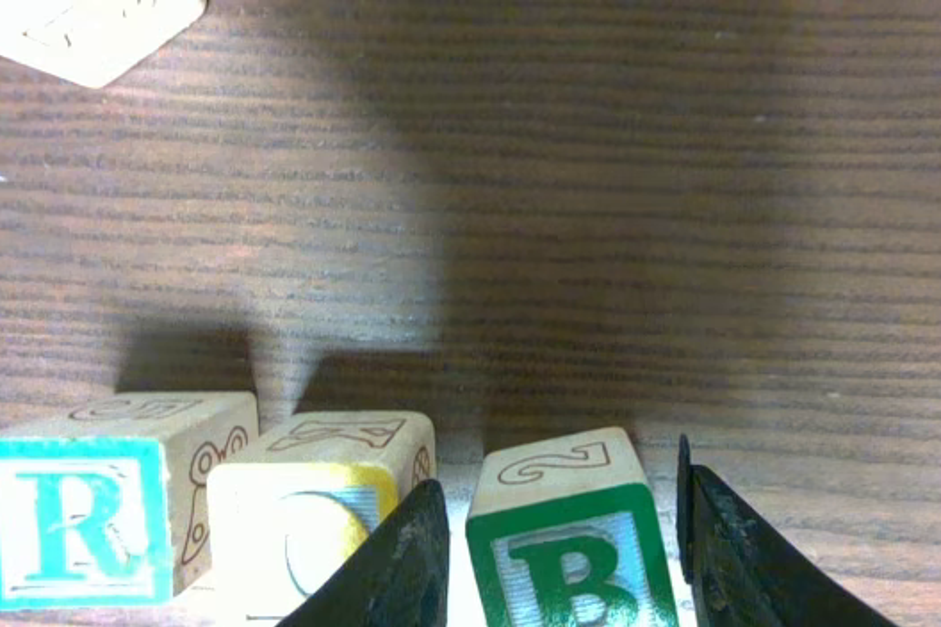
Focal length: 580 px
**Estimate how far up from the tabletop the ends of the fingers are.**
2.6 cm

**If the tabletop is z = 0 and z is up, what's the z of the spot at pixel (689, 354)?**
0.0 cm

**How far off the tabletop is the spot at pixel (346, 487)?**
2.9 cm

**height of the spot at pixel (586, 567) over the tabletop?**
3.9 cm

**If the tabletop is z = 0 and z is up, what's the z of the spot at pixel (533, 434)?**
0.0 cm

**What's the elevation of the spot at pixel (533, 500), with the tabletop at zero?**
3.6 cm

